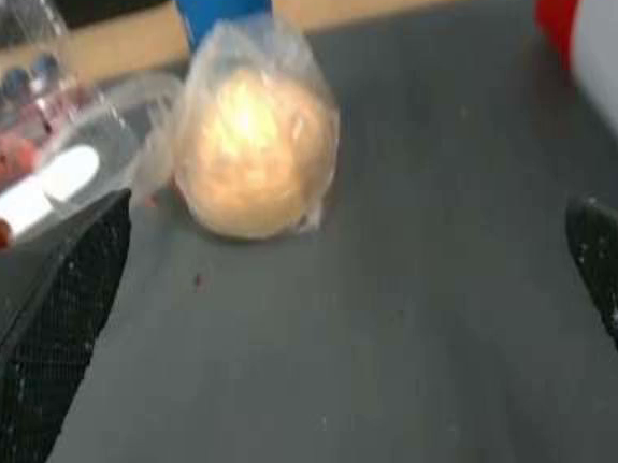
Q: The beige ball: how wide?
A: Just about 7.8 cm.
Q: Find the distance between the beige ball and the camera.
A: Roughly 25.2 cm.
